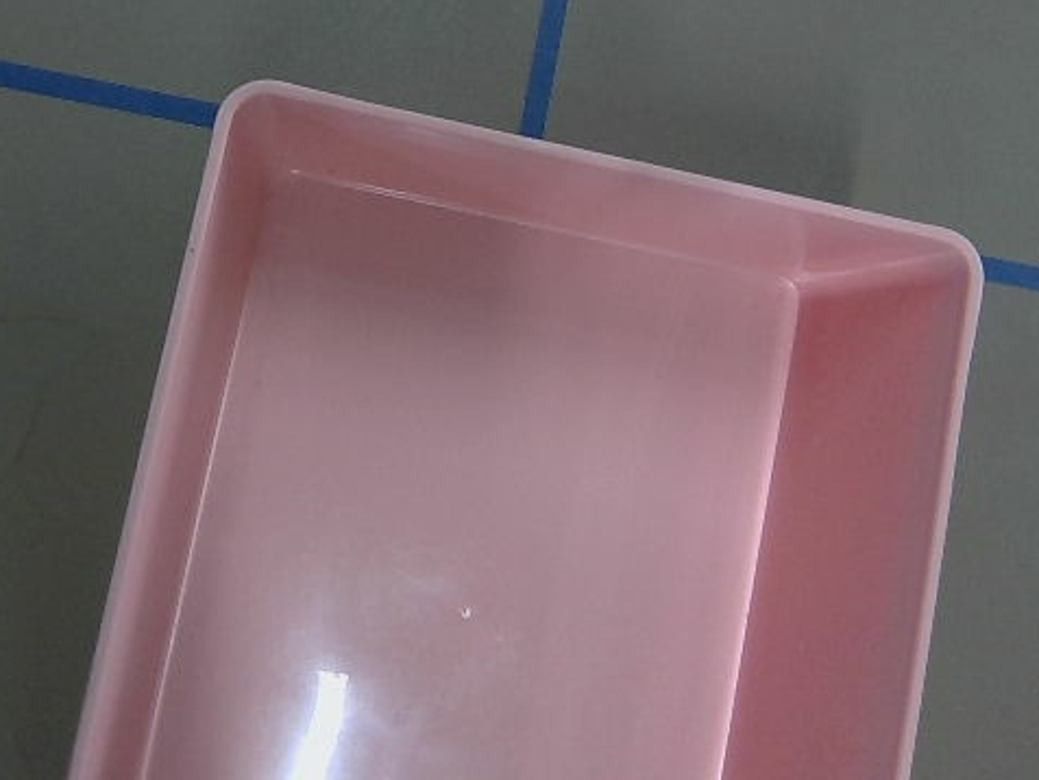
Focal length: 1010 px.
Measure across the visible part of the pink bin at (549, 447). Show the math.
True size ≈ 24.6 cm
Opposite edges: (149, 425), (934, 598)
Size in pixels = √((934 - 149)² + (598 - 425)²) = 804 px
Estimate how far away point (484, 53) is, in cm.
41.5
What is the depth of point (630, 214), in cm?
36.7
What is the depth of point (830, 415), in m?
0.381
